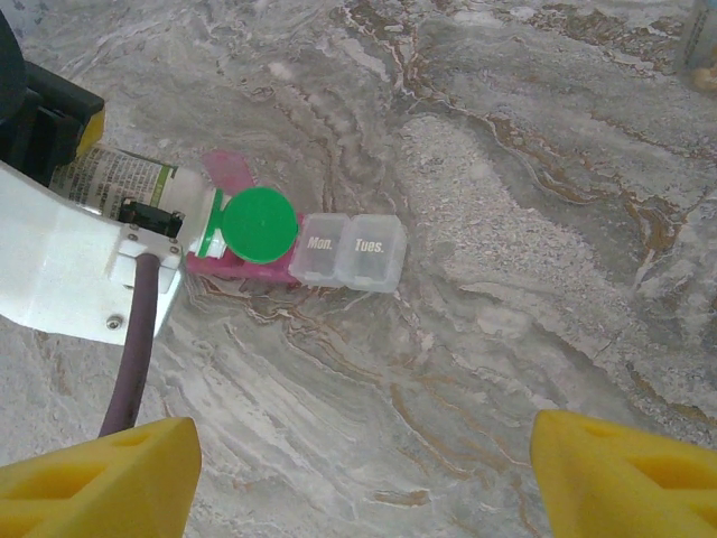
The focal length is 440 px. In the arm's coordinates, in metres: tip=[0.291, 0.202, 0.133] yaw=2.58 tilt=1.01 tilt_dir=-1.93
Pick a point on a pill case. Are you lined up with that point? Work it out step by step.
Pill case: pixel (344, 251)
Where the gripper would land if it went straight down: (448, 479)
Error right in the image ≈ -0.038 m
Error up in the image ≈ 0.108 m
Image right, in the arm's axes = (cos(yaw), sin(yaw)) = (cos(2.58), sin(2.58)) = (-0.846, 0.533)
Image up, in the arm's axes = (-sin(yaw), cos(yaw)) = (-0.533, -0.846)
Move = error right × image right + error up × image up = -0.038 × (-0.846, 0.533) + 0.108 × (-0.533, -0.846) = (-0.025, -0.112) m
Goal = tip + move = (0.291, 0.202) + (-0.025, -0.112) = (0.266, 0.090) m
Distance to move = √((-0.025)² + (-0.112)²) = 0.115 m
Lined up (within 0.02 m)? 0.115 ≥ 0.02, so no
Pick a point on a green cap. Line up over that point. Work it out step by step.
Green cap: pixel (258, 224)
Where the gripper would land if it went straight down: (448, 479)
Error right in the image ≈ -0.075 m
Error up in the image ≈ 0.116 m
Image right, in the arm's axes = (cos(yaw), sin(yaw)) = (cos(2.58), sin(2.58)) = (-0.846, 0.533)
Image up, in the arm's axes = (-sin(yaw), cos(yaw)) = (-0.533, -0.846)
Move = error right × image right + error up × image up = -0.075 × (-0.846, 0.533) + 0.116 × (-0.533, -0.846) = (0.002, -0.138) m
Goal = tip + move = (0.291, 0.202) + (0.002, -0.138) = (0.293, 0.064) m
Distance to move = √(0.002² + (-0.138)²) = 0.138 m
Already lined up (within 0.02 m)? 0.138 ≥ 0.02, so no
